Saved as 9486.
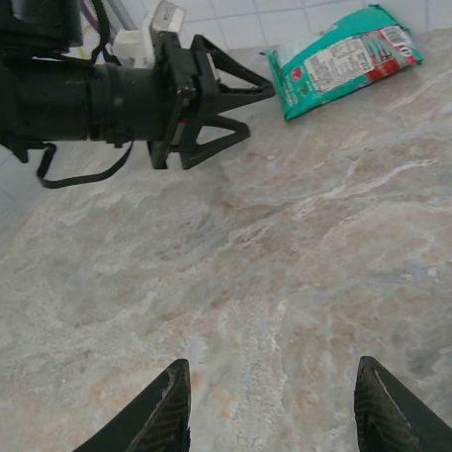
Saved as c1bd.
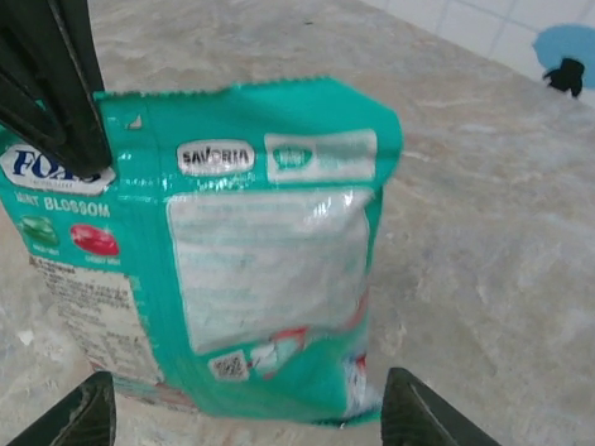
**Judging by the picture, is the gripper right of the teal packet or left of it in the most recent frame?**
Right.

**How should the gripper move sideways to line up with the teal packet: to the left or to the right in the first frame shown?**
Right.

